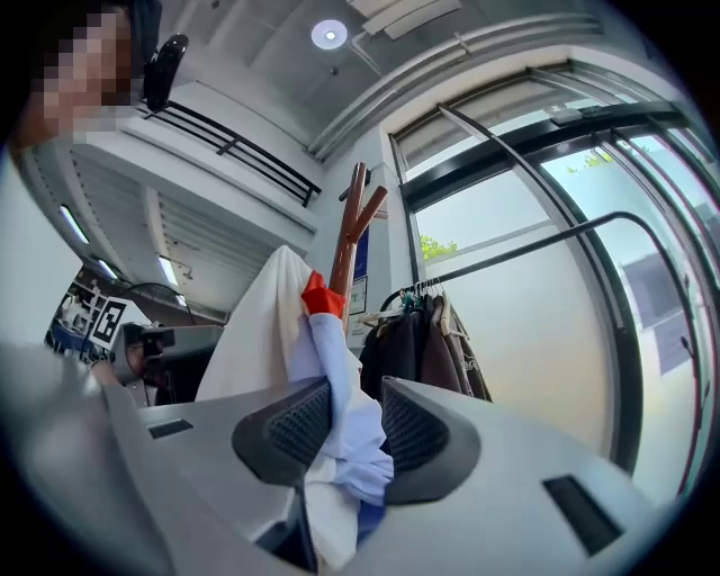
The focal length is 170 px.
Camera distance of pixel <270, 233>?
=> roughly 59.6 inches
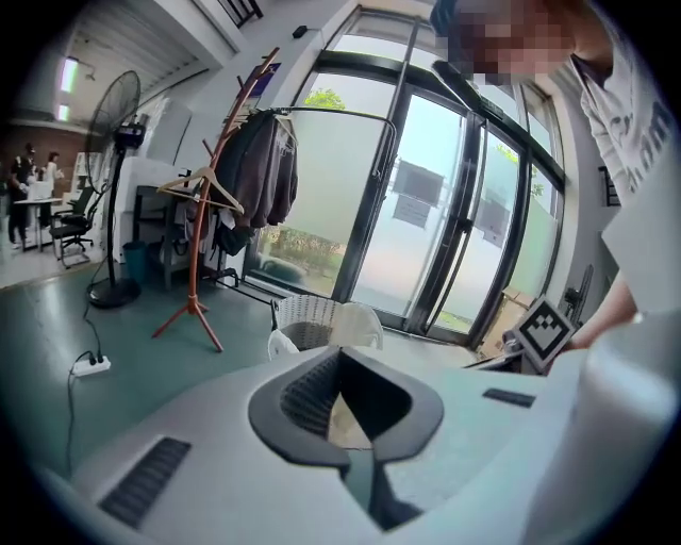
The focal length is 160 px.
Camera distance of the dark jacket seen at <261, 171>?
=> roughly 29.9 inches
